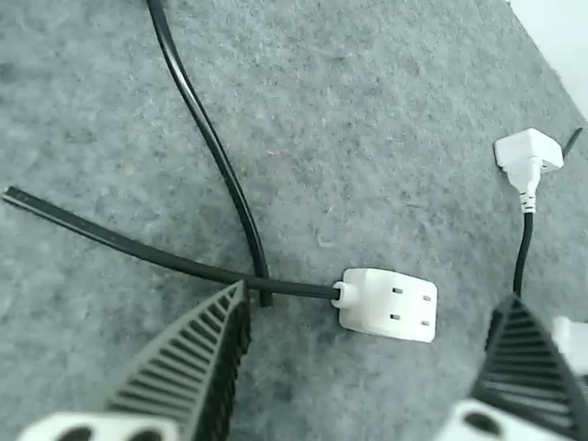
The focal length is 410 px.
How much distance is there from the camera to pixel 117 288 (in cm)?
13.9

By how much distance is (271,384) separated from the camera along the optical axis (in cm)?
16.6

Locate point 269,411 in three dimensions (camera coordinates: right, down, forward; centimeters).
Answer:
(-0.9, 7.5, 16.4)

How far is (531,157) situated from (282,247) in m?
0.209

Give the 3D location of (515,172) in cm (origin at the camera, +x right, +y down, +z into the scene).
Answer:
(16.0, -3.5, 29.7)

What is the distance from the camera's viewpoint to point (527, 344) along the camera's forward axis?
9.0 centimetres

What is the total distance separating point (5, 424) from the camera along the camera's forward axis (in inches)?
4.54

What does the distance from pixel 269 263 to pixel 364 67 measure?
0.440 feet

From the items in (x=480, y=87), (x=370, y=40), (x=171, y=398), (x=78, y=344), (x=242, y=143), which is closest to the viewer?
(x=171, y=398)

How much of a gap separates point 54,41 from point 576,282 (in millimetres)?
400

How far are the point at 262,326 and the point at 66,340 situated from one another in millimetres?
71

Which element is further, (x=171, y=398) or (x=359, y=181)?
(x=359, y=181)

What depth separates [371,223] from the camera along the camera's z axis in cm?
21.7

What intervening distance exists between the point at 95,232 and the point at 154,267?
2.3 cm

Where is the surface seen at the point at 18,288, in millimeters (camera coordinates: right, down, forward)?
(-81, 20, 123)

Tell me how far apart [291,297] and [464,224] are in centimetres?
14.7

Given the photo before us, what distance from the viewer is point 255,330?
0.167 meters

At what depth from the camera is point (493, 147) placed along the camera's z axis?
12.28 inches

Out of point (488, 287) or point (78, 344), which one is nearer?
point (78, 344)

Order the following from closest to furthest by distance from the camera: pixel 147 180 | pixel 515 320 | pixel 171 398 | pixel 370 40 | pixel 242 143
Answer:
pixel 171 398, pixel 515 320, pixel 147 180, pixel 242 143, pixel 370 40

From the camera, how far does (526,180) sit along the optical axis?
292mm

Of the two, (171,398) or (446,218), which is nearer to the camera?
(171,398)

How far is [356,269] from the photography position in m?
0.191
